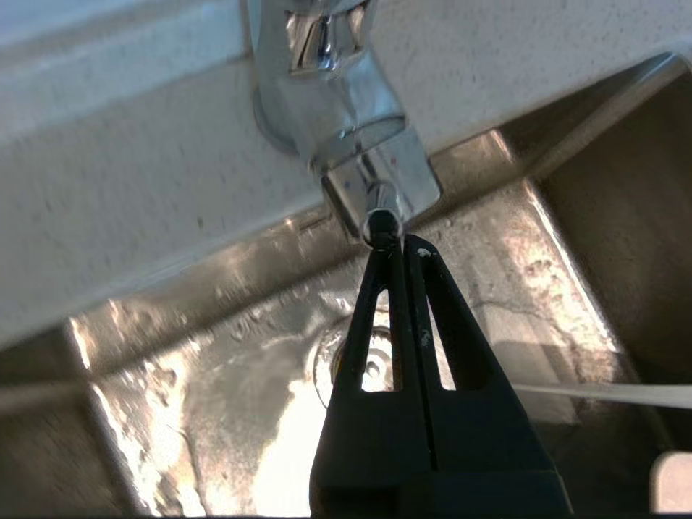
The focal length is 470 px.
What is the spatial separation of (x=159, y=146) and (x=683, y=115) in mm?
332

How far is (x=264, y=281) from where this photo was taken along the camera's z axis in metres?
0.399

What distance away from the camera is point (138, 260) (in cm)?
22.4

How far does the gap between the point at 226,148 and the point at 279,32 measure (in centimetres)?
8.4

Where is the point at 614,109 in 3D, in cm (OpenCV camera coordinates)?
(19.9, -11.1, 33.7)

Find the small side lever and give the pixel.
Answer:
(381, 223)

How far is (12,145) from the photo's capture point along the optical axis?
223mm

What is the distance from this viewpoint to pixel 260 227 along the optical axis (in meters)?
0.235

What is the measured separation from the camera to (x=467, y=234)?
0.457m

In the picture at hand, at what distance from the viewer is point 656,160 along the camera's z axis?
34.3cm

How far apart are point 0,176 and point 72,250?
47mm

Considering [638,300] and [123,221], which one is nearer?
[123,221]

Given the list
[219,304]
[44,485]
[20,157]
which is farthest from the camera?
[219,304]

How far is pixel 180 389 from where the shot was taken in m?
0.405

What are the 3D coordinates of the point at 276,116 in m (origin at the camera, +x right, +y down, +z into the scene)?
(-0.032, -0.067, 0.222)

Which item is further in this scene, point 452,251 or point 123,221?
point 452,251

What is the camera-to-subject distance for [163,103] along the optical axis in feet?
0.760

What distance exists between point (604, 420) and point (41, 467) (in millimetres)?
480
